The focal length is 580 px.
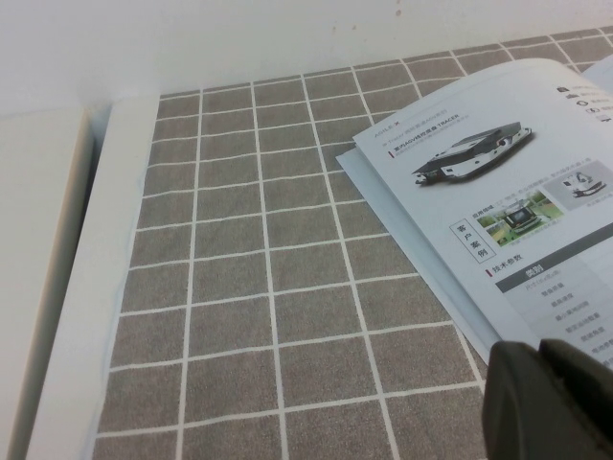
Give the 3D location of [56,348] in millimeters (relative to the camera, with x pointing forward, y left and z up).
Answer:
(339, 143, -64)

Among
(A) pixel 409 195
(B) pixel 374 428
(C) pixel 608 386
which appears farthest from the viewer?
(A) pixel 409 195

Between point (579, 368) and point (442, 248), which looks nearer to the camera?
point (579, 368)

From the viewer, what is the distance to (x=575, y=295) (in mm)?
299

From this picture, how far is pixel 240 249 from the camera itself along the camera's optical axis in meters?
0.377

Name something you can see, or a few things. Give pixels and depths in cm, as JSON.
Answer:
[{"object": "bare white table strip", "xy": [87, 288], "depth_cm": 37.0}]

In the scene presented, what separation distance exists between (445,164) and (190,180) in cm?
19.0

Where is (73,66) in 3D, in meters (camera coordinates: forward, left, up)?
(0.520, 0.205, 0.153)

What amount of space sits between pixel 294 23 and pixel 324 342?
0.328 metres

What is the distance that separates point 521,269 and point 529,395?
24.5 centimetres

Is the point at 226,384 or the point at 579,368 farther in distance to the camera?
the point at 226,384

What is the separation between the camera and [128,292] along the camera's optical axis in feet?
1.183

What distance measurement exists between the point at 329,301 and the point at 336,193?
4.10 inches

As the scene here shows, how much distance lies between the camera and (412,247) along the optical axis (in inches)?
14.11

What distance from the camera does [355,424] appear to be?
27.6cm

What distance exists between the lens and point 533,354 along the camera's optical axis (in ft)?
0.338

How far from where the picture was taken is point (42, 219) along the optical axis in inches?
16.88

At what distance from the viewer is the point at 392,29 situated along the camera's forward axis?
545mm
